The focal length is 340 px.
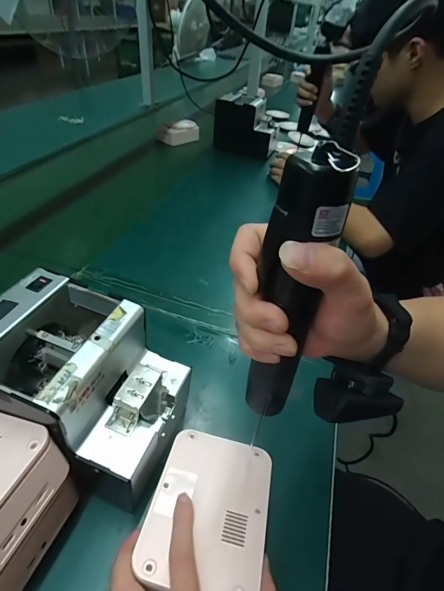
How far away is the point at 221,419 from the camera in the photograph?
1.333 ft

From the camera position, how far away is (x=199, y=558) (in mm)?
261

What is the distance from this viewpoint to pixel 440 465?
3.750 ft

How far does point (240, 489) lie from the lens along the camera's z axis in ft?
1.006

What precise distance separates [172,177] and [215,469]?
935 mm

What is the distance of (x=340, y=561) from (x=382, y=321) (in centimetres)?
37.4

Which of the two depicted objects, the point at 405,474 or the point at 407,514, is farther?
the point at 405,474

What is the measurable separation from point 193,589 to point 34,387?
23.9 cm

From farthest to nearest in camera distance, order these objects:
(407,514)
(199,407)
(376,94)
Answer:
(376,94) > (407,514) > (199,407)

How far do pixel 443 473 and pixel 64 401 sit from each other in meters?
1.333

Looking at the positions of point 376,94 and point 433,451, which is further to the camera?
point 433,451

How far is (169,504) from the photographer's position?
0.948ft

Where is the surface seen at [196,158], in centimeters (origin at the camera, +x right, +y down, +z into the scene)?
(-7.9, -43.1, 107.0)

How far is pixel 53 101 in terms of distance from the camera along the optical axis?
1.152 meters

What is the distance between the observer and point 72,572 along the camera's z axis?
29.2cm

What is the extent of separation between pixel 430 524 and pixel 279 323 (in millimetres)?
450

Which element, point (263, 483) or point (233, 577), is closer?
point (233, 577)

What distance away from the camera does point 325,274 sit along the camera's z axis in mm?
171

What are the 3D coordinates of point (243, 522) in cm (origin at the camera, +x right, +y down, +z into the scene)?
(1.8, 19.0, 28.5)

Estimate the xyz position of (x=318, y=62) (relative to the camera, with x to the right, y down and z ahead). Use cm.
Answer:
(24.1, -57.9, 84.3)

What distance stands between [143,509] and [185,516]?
0.082m

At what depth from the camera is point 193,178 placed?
1.048 metres

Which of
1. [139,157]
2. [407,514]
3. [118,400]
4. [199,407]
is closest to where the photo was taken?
[118,400]
